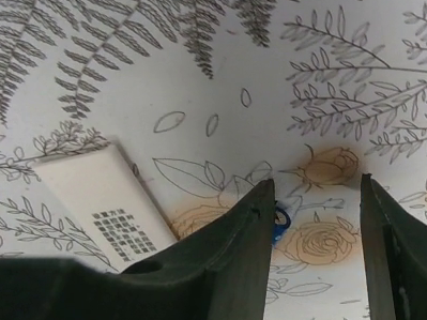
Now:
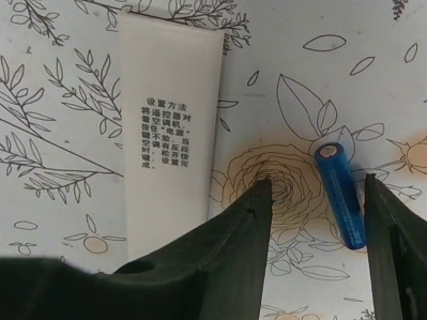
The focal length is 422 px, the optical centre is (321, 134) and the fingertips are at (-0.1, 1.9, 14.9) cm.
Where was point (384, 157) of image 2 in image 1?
[288, 186]
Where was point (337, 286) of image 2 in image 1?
[326, 295]
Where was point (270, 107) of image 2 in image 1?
[164, 185]
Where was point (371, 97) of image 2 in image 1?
[239, 145]
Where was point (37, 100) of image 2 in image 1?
[2, 244]
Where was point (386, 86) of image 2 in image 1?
[245, 131]
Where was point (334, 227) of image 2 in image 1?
[288, 252]
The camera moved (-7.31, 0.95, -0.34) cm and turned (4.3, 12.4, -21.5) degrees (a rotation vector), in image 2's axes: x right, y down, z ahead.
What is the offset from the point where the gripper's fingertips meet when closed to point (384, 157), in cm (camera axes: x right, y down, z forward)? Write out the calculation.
Match in image 1: (288, 186)
Lens distortion: small
Without the rotation = (288, 186) rotated by (-4.3, -12.4, 21.5) degrees = (170, 187)
Disparity in x = 170 - 384 = -214 px
Pixels from centre = 170 - 321 = -151 px
Depth = (focal length * move right - pixels from centre * move ahead) / disparity = (422 * (-7.31) - (-151) * (-0.34)) / (-214) = (-3084.82 - 51.34) / (-214) = -3136.16 / (-214) = 14.7 cm
Right of the camera = (x - centre x) * depth / focal length = (384 - 321) * 14.7 / 422 = 2.2 cm
Down from the camera = (y - centre y) * depth / focal length = (157 - 134) * 14.7 / 422 = 0.8 cm
From the fingertips = (right, down, depth) - fingertips = (2.2, 0.8, 14.7) - (-0.1, 1.9, 14.9) = (2.3, -1.1, -0.2) cm
Between the fingers? maybe
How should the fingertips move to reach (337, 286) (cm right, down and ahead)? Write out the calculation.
Match in image 1: (326, 295)
Lens distortion: small
Without the rotation = (326, 295) rotated by (-4.3, -12.4, 21.5) degrees = (164, 311)
Disparity in x = 164 - 337 = -173 px
Pixels from centre = 164 - 321 = -157 px
Depth = (focal length * move right - pixels from centre * move ahead) / disparity = (422 * (-7.31) - (-157) * (-0.34)) / (-173) = (-3084.82 - 53.38) / (-173) = -3138.2 / (-173) = 18.1 cm
Right of the camera = (x - centre x) * depth / focal length = (337 - 321) * 18.1 / 422 = 0.7 cm
Down from the camera = (y - centre y) * depth / focal length = (286 - 134) * 18.1 / 422 = 6.5 cm
From the fingertips = (right, down, depth) - fingertips = (0.7, 6.5, 18.1) - (-0.1, 1.9, 14.9) = (0.8, 4.6, 3.2) cm
Between the fingers? no
